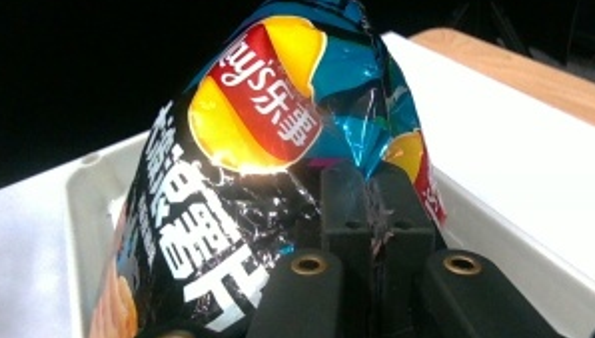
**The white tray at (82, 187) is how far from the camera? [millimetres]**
319

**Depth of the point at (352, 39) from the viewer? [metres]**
0.136

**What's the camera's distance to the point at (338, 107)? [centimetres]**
12.5

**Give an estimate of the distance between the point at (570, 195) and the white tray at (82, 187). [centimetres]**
32.8

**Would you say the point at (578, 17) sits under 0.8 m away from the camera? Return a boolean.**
False

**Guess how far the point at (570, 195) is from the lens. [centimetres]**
25.8

